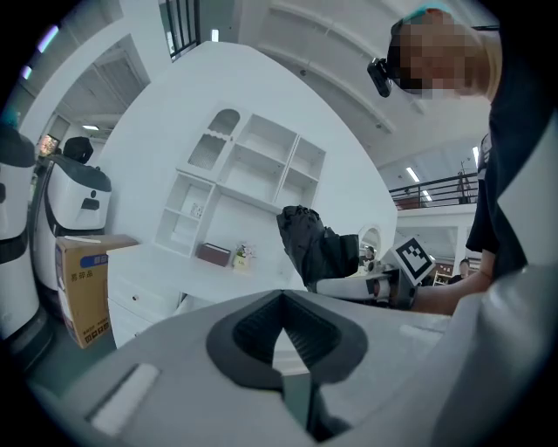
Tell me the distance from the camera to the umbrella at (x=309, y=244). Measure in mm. 186 millimeters, roughly.
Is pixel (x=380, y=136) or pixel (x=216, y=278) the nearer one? Pixel (x=216, y=278) is nearer.
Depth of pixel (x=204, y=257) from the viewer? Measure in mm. Pixel (x=204, y=257) sits about 787 millimeters away.
